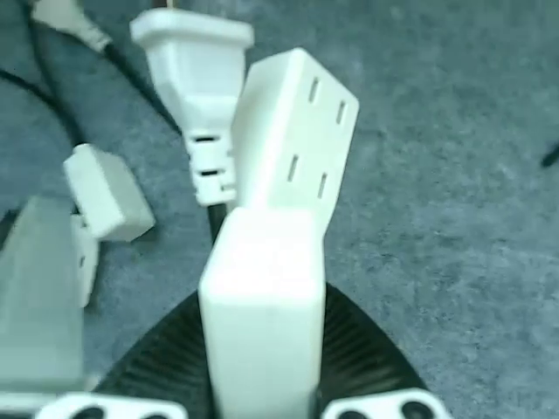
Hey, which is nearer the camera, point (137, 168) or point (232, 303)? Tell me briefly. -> Point (232, 303) is nearer the lens.
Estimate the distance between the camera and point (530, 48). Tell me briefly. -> Maybe 0.178 metres.
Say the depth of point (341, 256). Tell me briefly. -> About 0.209 metres from the camera.
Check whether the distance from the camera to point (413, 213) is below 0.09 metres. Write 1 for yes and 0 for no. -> 0
